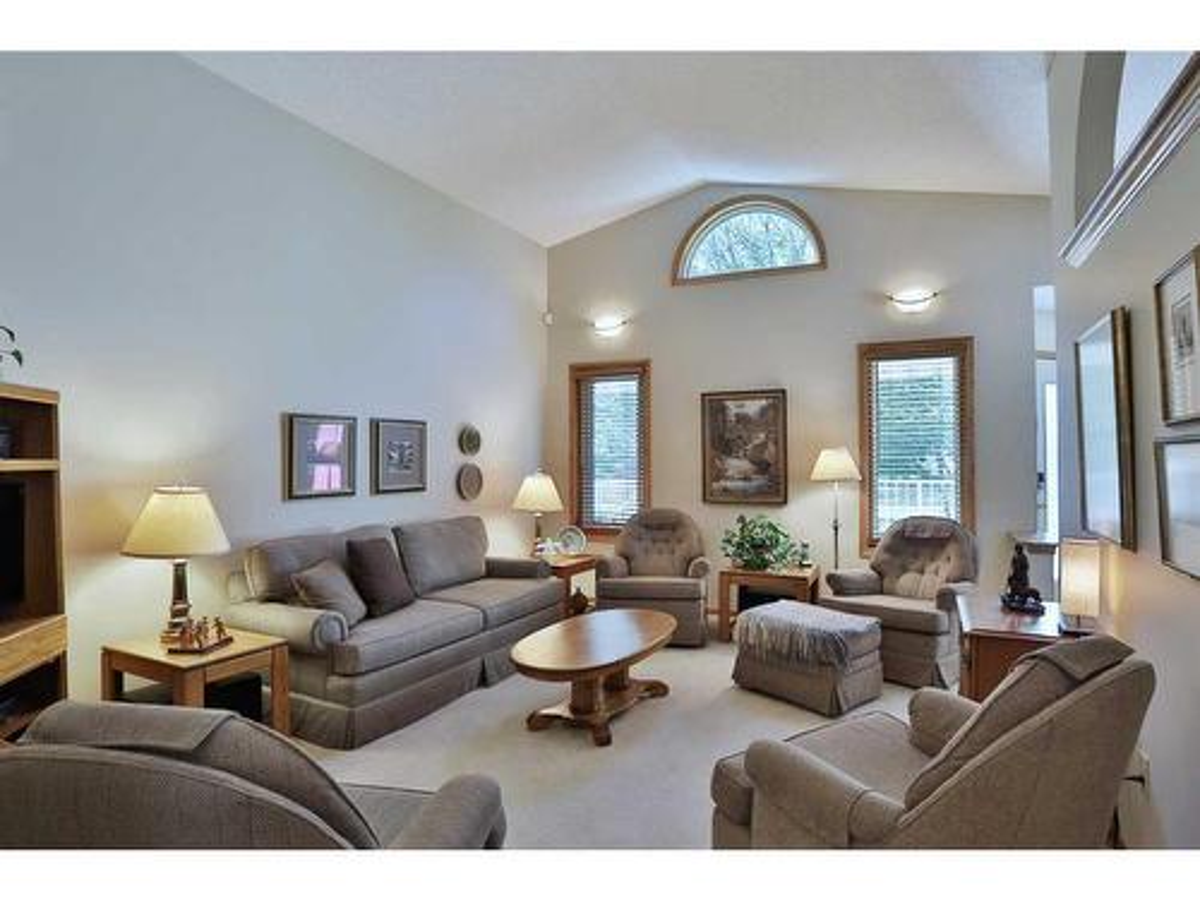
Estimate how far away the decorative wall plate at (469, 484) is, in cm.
542.6
